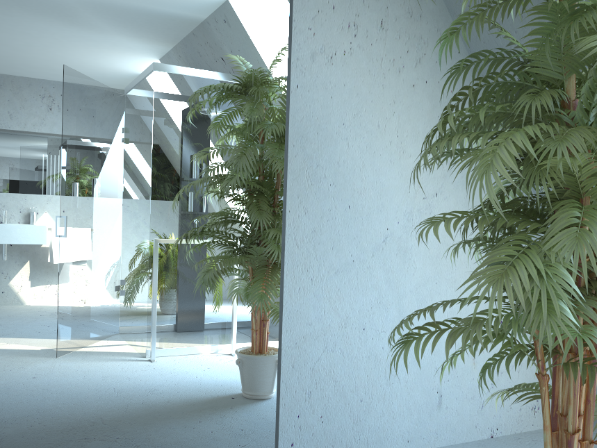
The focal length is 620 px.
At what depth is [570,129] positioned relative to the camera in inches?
56.3

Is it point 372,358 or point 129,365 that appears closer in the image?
point 129,365

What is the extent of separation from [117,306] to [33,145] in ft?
1.97

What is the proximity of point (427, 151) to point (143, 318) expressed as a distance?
45.5 inches

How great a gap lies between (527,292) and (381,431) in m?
1.55

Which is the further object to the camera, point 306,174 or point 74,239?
point 306,174

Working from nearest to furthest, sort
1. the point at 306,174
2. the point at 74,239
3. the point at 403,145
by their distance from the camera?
1. the point at 74,239
2. the point at 306,174
3. the point at 403,145

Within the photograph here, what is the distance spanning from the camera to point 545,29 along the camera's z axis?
1.56 metres

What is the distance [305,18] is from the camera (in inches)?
96.2

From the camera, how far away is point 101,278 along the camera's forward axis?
2.13 metres

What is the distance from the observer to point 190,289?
2267 mm

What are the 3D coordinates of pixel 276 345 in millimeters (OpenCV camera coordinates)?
(-88, 481, 2428)

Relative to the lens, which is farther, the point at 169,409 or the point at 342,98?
the point at 342,98

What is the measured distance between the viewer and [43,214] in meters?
2.04

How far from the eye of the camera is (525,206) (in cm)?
177

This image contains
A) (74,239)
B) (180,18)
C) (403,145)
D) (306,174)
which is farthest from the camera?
(403,145)

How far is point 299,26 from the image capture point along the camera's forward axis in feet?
7.98

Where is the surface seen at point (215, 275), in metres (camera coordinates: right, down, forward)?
(-0.31, 0.19, 2.31)

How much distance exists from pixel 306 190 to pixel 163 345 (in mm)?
805

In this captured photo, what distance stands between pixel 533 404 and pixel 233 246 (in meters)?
1.80

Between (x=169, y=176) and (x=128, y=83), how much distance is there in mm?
346

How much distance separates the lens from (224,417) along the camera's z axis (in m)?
2.34

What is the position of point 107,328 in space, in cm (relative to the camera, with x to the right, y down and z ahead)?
(-66, 36, 214)
